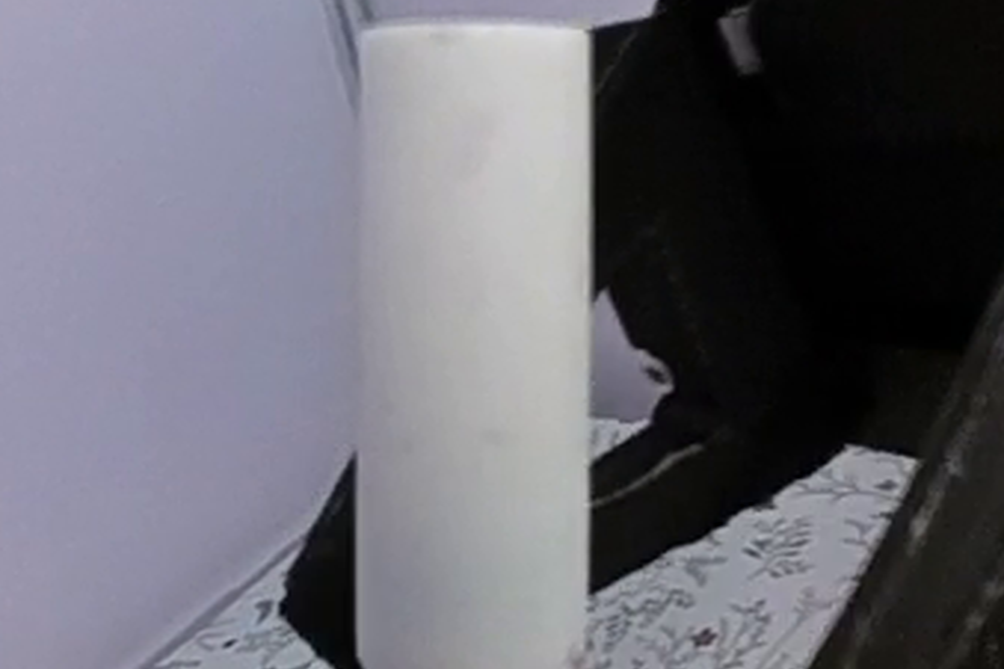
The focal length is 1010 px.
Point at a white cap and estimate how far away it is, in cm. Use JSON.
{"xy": [472, 108], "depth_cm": 5.6}
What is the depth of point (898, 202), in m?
0.109
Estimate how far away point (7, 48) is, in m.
0.581
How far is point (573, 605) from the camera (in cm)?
6.4
